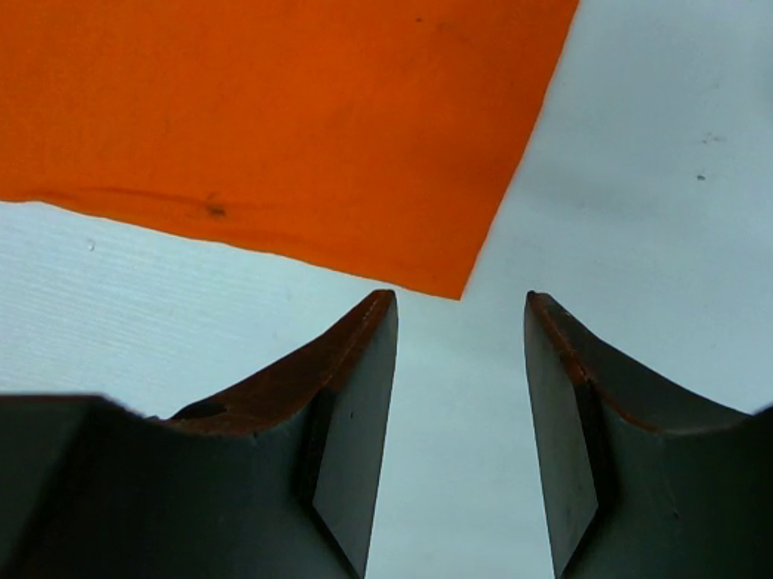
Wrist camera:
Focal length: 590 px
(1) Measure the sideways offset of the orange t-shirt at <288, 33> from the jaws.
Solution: left by 2.4 inches
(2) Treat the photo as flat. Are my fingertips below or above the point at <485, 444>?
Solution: above
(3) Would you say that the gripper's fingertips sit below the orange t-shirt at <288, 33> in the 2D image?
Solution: yep
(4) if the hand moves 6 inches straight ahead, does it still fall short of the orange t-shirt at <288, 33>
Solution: nope
